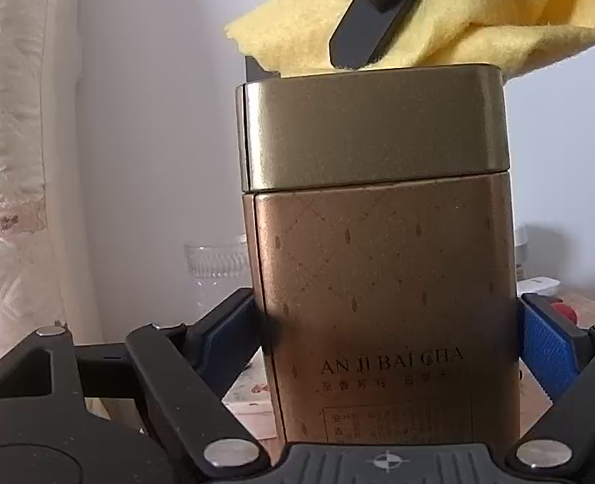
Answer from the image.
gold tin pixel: [382, 256]
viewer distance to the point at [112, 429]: 6.9 centimetres
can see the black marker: false
